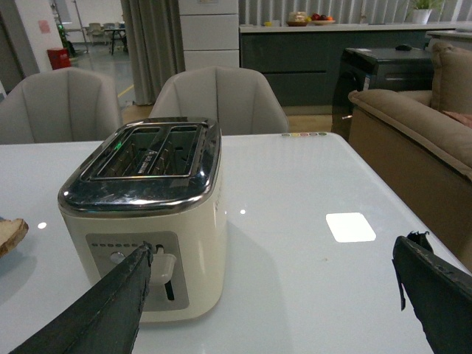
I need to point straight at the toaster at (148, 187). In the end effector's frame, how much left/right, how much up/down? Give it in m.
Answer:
0.091 to the left; 0.073 down
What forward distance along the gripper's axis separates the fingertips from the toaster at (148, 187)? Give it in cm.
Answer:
15.7
